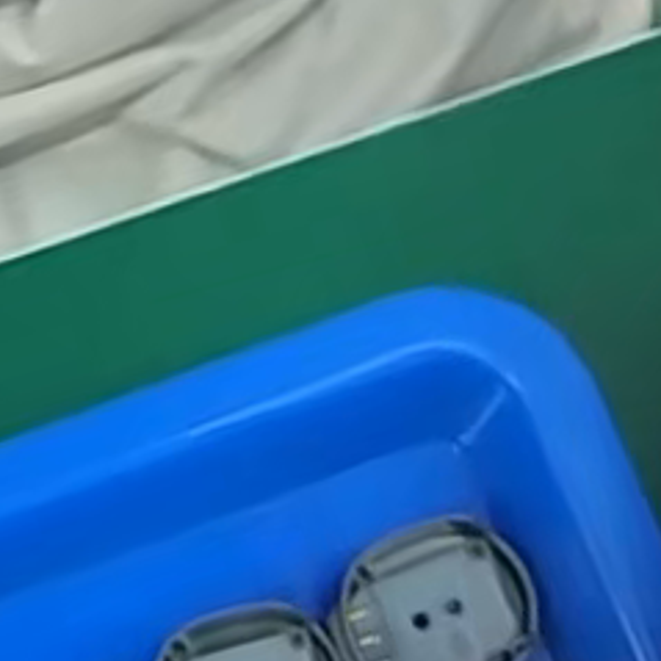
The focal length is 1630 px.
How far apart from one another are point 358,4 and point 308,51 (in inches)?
0.60

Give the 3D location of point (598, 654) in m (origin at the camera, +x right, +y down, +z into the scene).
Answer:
(0.038, 0.046, 0.228)

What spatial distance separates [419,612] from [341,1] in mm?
177

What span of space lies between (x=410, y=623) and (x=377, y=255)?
8.1 cm

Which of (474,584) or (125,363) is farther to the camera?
(125,363)

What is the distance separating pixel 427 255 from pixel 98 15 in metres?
0.10

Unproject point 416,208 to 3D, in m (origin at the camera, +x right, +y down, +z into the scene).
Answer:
(0.015, -0.021, 0.293)

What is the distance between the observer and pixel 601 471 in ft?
0.74

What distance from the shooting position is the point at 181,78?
35.4 cm

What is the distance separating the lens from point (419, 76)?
1.208 ft

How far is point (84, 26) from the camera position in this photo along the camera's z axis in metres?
0.35

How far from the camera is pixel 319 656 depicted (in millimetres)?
232

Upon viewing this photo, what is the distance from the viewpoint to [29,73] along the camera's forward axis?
0.35 m

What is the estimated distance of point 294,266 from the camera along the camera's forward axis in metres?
0.30

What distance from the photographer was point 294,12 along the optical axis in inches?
14.36

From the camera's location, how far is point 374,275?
29.3 cm

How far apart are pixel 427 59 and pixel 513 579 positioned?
0.16 meters

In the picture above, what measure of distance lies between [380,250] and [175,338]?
4.1 cm

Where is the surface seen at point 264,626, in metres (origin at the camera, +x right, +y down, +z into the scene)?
(-0.010, 0.043, 0.234)
